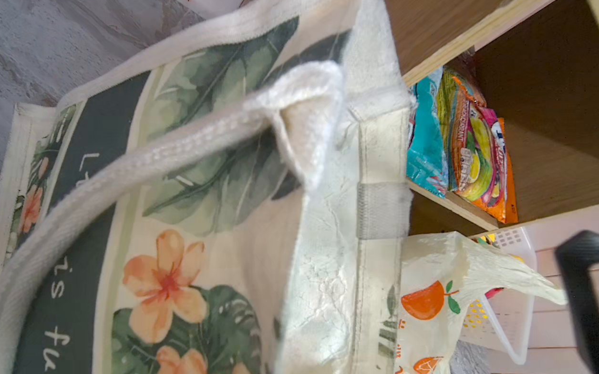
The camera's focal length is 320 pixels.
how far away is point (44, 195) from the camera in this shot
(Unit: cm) 18.5
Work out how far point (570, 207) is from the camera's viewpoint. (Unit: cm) 39.8
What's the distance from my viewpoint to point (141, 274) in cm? 11.7
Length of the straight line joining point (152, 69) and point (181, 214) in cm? 8.2
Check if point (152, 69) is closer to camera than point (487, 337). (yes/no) yes
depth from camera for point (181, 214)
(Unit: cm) 11.8
